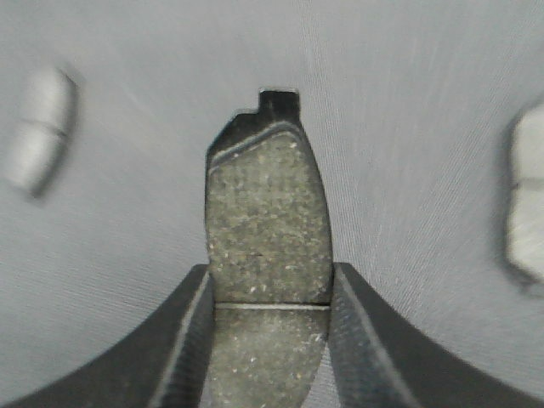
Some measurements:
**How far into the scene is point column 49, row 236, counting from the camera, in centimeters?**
31.8cm

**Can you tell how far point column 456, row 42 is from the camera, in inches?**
10.7in

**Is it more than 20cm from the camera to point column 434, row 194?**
Yes

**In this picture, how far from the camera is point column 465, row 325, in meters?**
0.237m

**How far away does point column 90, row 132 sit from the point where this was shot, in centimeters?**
32.7cm

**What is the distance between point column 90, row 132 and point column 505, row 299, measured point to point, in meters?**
0.303m

